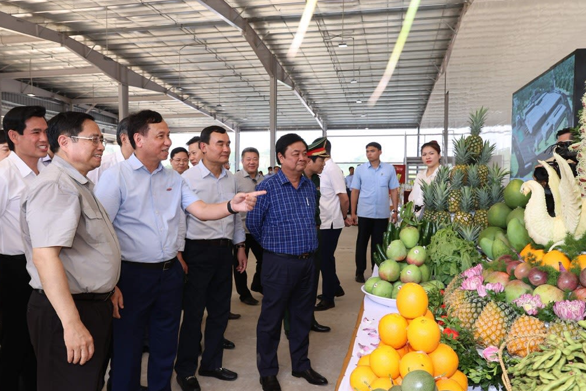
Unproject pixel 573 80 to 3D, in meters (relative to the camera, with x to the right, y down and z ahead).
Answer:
(1.85, -0.75, 3.43)

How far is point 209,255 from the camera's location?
3.34m

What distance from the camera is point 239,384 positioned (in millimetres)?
3372

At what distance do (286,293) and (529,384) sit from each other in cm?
214

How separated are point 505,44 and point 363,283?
3257 mm

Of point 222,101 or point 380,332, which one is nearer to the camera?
point 380,332

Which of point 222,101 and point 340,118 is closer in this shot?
point 222,101

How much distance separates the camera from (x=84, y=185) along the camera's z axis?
1.99m

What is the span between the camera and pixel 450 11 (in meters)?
10.3

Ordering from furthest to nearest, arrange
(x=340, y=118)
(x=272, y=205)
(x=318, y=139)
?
(x=340, y=118), (x=318, y=139), (x=272, y=205)

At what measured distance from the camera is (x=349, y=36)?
11570 millimetres

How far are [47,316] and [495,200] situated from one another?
266cm

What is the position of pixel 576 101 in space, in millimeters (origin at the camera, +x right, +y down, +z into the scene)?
(1834, -605, 3361)

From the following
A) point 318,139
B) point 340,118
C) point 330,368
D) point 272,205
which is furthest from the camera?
point 340,118

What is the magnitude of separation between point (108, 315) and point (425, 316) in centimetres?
126

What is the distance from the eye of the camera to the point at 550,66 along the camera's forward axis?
13.5 ft

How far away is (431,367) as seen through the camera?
1472 millimetres

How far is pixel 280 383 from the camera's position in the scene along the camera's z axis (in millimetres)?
3386

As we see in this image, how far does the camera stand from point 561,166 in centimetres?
210

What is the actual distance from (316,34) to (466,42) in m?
4.06

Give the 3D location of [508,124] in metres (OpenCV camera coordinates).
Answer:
(2.36, -0.78, 5.66)

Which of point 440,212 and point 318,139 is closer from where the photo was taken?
point 440,212

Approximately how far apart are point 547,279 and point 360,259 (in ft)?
15.7
